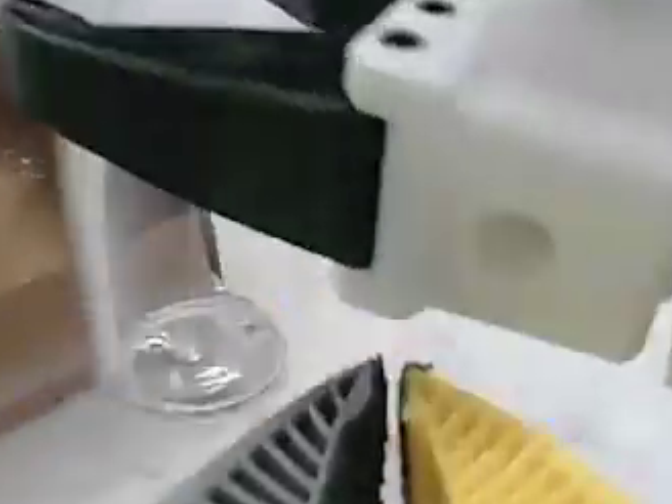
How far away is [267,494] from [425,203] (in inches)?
1.45

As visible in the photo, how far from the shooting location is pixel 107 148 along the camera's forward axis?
12.5 centimetres

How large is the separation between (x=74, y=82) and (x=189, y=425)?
18.5cm

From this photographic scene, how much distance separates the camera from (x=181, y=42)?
0.125 meters

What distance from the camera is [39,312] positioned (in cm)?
29.1

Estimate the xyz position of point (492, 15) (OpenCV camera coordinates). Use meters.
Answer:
(0.019, -0.029, 0.111)

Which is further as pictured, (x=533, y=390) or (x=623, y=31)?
(x=533, y=390)

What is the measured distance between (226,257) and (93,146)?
0.736 ft

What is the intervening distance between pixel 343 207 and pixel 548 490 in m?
0.041

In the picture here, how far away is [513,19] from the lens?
11.0 centimetres

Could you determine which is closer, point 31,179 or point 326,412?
point 326,412

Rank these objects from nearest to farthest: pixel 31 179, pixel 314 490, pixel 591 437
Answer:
1. pixel 314 490
2. pixel 591 437
3. pixel 31 179

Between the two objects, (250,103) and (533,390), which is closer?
(250,103)

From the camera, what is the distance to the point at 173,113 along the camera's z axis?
11.7 cm

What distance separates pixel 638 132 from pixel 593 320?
0.081 feet

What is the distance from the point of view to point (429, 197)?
109mm

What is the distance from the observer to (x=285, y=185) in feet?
0.376

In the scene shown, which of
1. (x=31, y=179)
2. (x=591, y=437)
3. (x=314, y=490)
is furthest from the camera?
(x=31, y=179)

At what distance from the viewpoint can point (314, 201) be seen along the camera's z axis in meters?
0.114

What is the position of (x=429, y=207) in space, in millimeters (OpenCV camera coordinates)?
(11, -5, 110)

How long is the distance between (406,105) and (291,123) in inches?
0.57

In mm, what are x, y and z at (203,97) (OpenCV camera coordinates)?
(-16, -19, 114)

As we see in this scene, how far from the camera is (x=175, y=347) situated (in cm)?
31.7
